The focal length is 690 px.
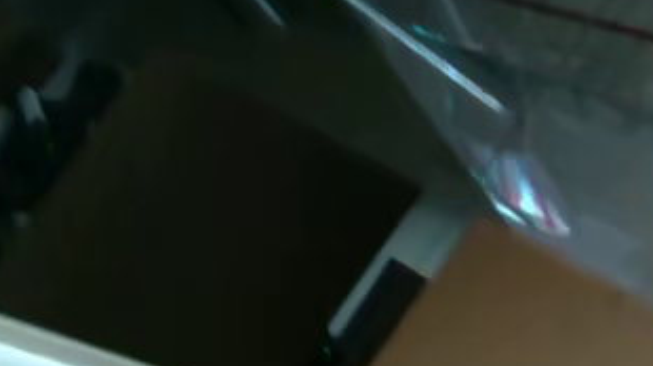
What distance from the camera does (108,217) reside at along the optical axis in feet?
3.63

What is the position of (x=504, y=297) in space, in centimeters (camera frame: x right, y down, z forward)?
(22.1, 14.7, 91.3)

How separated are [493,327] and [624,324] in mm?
145

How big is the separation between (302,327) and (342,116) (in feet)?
1.21

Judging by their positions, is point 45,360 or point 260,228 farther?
point 260,228

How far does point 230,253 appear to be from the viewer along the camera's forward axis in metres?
1.06

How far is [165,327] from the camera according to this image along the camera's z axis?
1054 millimetres

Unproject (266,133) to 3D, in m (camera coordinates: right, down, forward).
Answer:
(-0.100, -0.080, 1.109)

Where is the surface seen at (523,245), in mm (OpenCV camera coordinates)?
(248, 81, 929)

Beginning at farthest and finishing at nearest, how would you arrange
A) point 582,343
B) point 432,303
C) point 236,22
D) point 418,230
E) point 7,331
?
point 236,22 > point 418,230 > point 432,303 > point 582,343 > point 7,331

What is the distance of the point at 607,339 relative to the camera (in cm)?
84.3

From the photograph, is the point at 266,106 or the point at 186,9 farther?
the point at 266,106

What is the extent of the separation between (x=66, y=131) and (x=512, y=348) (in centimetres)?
69.5

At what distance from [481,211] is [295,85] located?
1.270ft

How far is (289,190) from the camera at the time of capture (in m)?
1.08

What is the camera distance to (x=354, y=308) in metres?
1.01

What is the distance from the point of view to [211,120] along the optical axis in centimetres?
111.3

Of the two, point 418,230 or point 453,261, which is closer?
point 453,261

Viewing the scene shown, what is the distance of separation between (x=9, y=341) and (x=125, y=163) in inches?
22.73

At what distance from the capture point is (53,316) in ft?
3.52

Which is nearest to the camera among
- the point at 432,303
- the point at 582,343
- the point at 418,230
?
the point at 582,343

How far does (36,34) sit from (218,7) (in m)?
0.30

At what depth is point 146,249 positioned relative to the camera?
1.08 m
